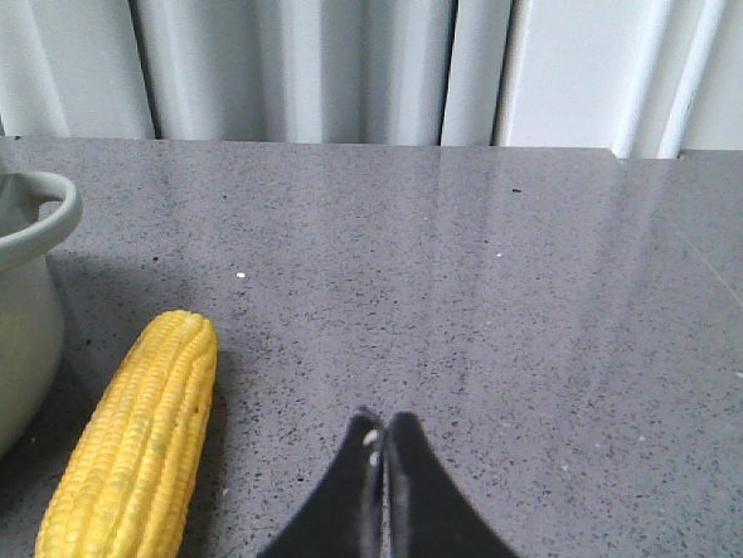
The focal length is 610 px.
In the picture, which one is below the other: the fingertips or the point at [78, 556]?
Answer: the point at [78, 556]
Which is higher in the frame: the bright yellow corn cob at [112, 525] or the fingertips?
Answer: the fingertips
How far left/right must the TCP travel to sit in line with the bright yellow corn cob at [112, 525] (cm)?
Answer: 9.7 centimetres to the left
